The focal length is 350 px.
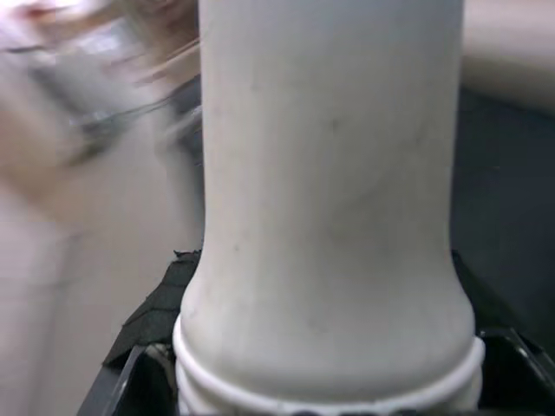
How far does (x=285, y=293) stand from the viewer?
59 millimetres

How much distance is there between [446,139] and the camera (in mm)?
66

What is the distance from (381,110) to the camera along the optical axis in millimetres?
58

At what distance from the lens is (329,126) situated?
0.057 metres

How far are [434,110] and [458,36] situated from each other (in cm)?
1.4

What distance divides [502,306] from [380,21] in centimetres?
5.5

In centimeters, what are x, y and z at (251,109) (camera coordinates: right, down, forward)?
(-0.5, -1.7, 6.1)

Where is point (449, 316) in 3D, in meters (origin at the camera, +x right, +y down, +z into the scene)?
(0.029, 0.019, 0.062)

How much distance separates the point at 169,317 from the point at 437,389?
0.047m

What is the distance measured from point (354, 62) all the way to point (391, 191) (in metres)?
0.022

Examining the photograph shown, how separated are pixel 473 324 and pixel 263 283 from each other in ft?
0.128

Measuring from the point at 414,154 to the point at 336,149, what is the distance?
0.015m

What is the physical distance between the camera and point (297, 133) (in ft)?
0.191

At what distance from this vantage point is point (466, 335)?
0.062m

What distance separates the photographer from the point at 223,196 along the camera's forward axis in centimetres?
6.5

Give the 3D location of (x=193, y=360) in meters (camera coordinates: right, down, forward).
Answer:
(-0.015, 0.026, 0.060)

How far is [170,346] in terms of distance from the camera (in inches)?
2.42

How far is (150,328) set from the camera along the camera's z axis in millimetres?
64
